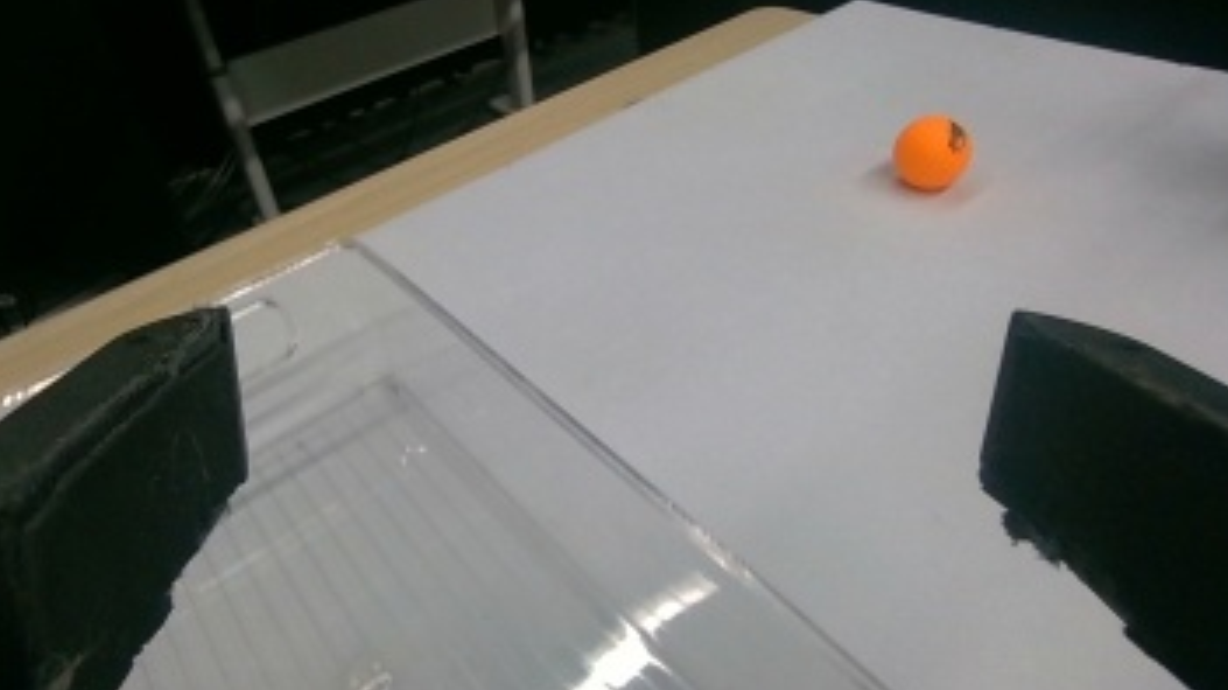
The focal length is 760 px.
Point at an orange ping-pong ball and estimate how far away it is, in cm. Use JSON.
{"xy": [935, 145], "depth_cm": 41.4}
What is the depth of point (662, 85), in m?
0.64
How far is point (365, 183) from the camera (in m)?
0.56
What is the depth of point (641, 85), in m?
0.64
